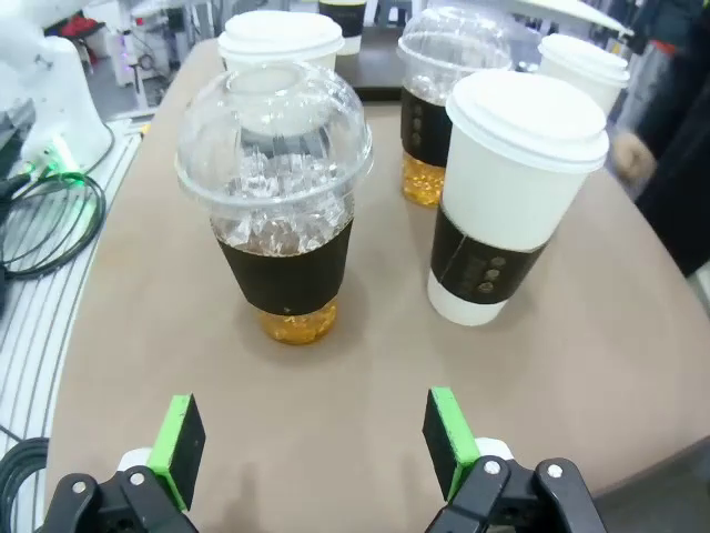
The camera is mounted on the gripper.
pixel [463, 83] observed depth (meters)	0.189
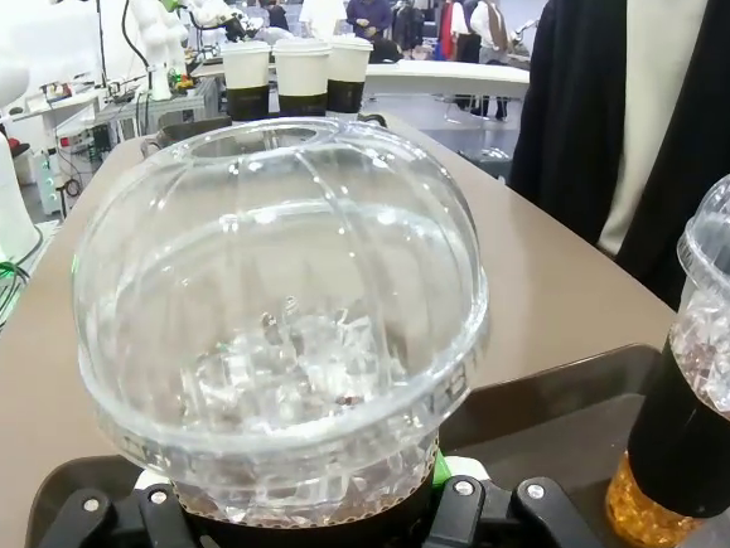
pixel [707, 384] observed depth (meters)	0.122
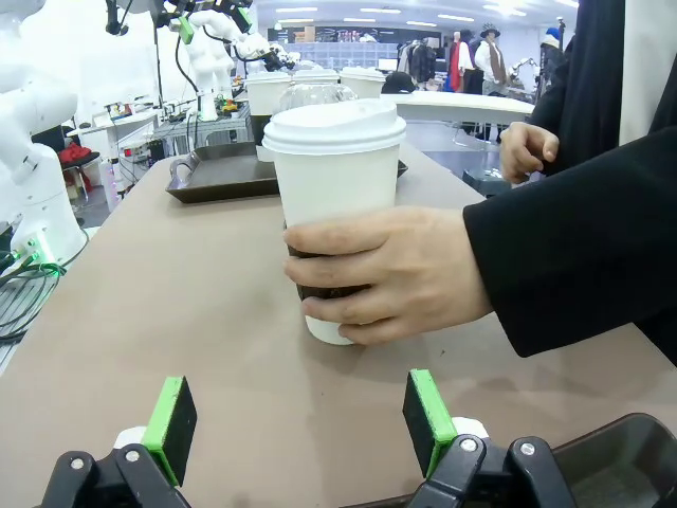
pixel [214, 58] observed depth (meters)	2.167
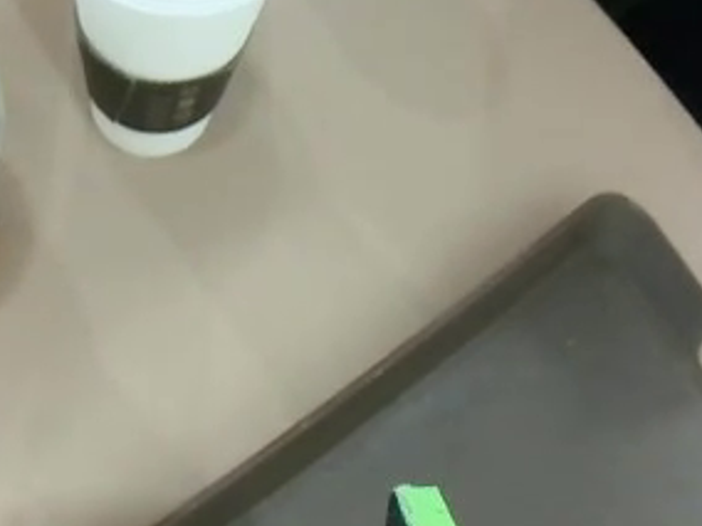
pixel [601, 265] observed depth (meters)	0.473
